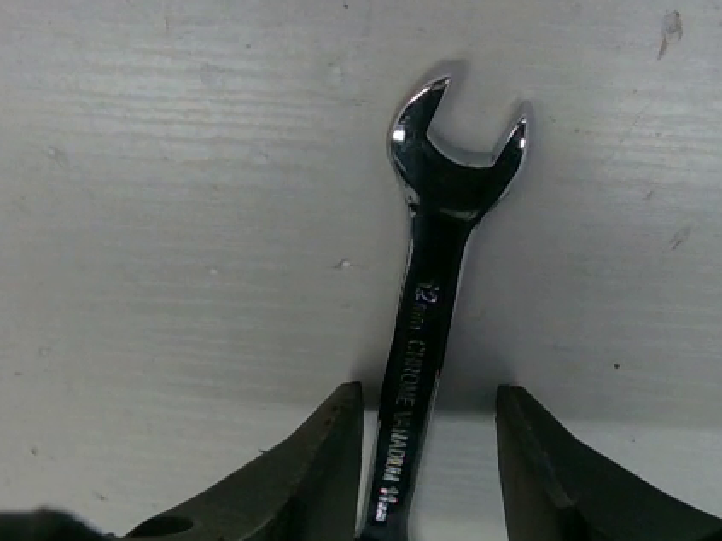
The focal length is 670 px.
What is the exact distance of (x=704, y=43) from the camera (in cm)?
10.4

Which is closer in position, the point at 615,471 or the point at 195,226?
the point at 615,471

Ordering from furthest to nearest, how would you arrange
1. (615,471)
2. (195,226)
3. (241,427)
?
(241,427), (195,226), (615,471)

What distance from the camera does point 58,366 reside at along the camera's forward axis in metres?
0.159

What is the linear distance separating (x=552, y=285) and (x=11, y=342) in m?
0.119

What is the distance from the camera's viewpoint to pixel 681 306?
12.8cm

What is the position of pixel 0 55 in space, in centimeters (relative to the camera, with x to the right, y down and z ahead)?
(-6.2, -3.7, 12.4)

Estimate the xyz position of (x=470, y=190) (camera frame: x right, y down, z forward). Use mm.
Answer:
(20, -14, 121)

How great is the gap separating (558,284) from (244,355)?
69 millimetres

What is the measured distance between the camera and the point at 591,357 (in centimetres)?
13.7

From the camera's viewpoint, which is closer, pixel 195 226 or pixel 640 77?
pixel 640 77

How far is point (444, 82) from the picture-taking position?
0.114 metres

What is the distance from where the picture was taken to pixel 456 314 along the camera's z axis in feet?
0.449

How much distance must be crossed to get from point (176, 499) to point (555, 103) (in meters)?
0.136

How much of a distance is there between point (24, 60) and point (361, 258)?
0.222ft

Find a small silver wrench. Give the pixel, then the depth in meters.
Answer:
(434,251), 0.128 meters

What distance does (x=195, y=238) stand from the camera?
0.449 ft

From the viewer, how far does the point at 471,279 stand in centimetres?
13.2
